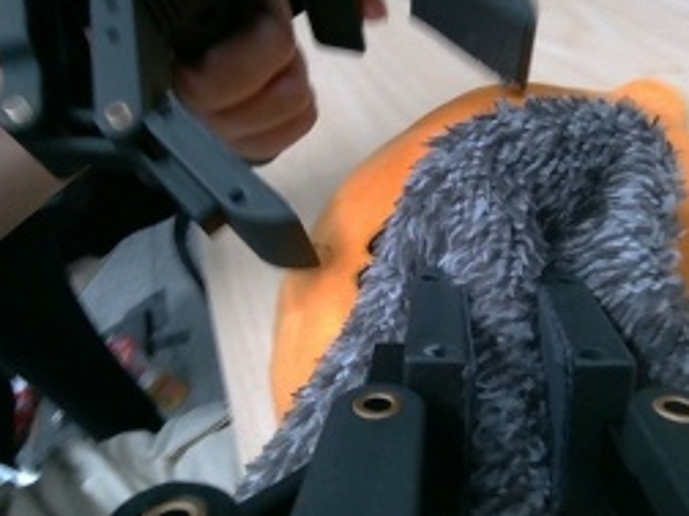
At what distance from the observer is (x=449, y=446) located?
0.239ft

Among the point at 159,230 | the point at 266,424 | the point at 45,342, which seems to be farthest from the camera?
the point at 159,230

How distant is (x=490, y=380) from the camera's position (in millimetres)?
84

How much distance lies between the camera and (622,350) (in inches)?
2.71

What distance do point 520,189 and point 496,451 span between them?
5.1 centimetres

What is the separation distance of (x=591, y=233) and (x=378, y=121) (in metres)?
0.265

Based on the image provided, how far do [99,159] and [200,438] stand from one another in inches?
11.34

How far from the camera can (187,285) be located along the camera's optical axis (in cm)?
154.5

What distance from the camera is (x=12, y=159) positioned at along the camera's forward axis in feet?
0.977

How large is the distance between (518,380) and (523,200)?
0.037 metres

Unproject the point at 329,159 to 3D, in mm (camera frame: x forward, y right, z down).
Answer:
(354, -7, -57)

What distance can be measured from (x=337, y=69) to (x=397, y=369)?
1.239 ft

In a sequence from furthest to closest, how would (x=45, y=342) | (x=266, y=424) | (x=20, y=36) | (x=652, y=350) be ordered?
(x=45, y=342)
(x=266, y=424)
(x=20, y=36)
(x=652, y=350)

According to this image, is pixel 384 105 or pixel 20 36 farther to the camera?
pixel 384 105

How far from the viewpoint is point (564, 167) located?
113 millimetres

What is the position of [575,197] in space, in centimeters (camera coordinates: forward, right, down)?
(11.1, 4.5, -1.2)

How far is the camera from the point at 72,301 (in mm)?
492

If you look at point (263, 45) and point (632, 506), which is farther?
point (263, 45)

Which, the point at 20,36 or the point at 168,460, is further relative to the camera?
the point at 168,460

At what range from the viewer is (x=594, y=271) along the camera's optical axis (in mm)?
97

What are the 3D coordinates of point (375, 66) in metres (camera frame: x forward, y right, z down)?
(0.404, 0.023, -0.129)

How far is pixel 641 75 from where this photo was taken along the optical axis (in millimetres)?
272
